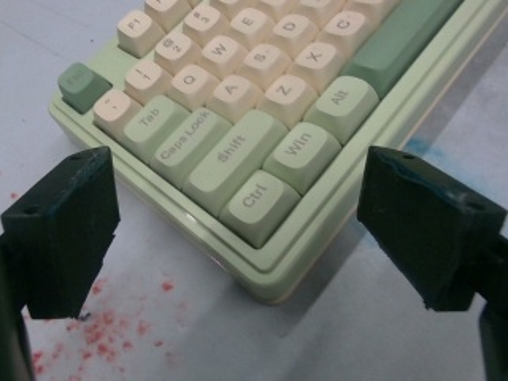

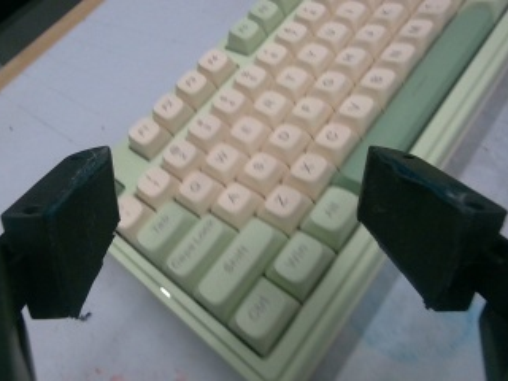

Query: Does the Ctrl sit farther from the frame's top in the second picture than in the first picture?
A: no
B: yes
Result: B: yes
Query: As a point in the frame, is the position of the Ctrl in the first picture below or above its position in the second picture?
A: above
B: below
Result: A: above
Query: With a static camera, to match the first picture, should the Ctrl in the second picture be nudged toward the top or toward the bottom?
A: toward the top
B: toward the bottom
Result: A: toward the top
